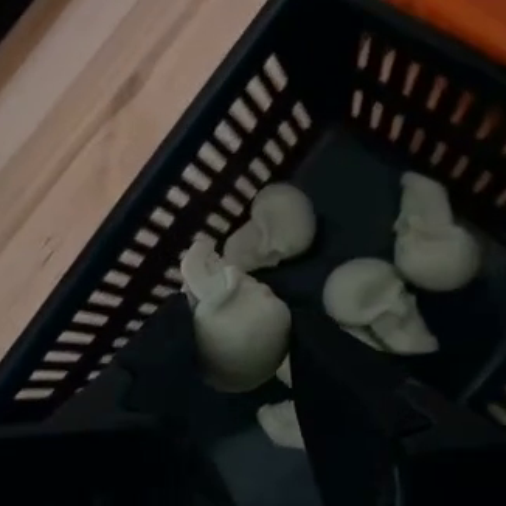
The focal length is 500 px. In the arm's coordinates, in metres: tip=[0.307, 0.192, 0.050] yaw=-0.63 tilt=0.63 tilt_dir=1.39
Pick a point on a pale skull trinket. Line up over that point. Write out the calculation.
Pale skull trinket: pixel (218, 295)
Going straight down, the gripper lands at: (264, 337)
Offset right in the image ≈ -0.009 m
Offset up in the image ≈ 0.009 m
Image right, in the arm's axes = (cos(yaw), sin(yaw)) = (cos(-0.63), sin(-0.63)) = (0.808, -0.589)
Image up, in the arm's axes = (-sin(yaw), cos(yaw)) = (0.589, 0.808)
Move = offset right · image right + offset up · image up = -0.009 · (0.808, -0.589) + 0.009 · (0.589, 0.808) = (-0.002, 0.013) m
Target = tip + move = (0.307, 0.192) + (-0.002, 0.013) = (0.305, 0.205) m
Distance to move = √((-0.002)² + 0.013²) = 0.013 m
Lined up to begin with (within 0.02 m)? 0.013 < 0.02, so yes
